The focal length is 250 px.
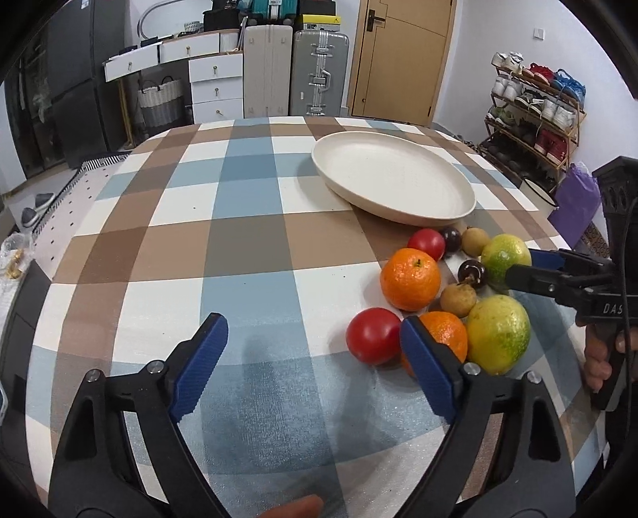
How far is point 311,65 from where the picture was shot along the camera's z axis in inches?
52.96

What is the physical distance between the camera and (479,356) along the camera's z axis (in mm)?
122

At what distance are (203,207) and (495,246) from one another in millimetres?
297

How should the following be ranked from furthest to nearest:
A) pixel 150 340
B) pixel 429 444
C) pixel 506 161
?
pixel 506 161 > pixel 150 340 > pixel 429 444

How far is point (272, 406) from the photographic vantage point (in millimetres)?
124

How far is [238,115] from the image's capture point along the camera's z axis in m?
1.584

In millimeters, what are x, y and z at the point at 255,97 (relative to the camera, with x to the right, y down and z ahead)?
(-418, -1108, 1494)

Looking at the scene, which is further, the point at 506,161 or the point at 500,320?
the point at 506,161

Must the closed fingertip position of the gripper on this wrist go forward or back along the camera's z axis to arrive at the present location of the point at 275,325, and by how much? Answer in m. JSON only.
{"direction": "forward", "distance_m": 0.032}

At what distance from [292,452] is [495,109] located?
7.221ft

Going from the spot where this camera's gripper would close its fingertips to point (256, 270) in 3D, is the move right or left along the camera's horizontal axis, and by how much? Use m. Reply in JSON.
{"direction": "left", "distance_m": 0.045}

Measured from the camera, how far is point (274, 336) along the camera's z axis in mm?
156

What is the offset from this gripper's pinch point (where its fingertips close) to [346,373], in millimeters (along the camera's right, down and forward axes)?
(22, 44, 12)

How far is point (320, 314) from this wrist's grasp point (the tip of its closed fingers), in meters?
0.043

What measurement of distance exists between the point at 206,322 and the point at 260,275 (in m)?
0.092

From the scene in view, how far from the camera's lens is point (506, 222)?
287mm

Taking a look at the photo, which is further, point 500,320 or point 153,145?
point 153,145

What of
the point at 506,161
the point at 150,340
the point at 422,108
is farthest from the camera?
the point at 422,108

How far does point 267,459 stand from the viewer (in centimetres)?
10.0

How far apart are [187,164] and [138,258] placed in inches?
7.15

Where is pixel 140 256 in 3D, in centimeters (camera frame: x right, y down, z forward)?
(-16.1, 0.6, 18.8)

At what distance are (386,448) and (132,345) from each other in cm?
18.4

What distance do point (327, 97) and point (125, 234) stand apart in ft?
5.766

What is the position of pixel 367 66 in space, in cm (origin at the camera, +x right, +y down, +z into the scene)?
(52.6, -178.2, 184.8)

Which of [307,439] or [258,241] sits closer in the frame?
[307,439]

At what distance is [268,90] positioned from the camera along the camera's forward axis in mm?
1470

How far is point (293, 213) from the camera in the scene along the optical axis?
24.7cm
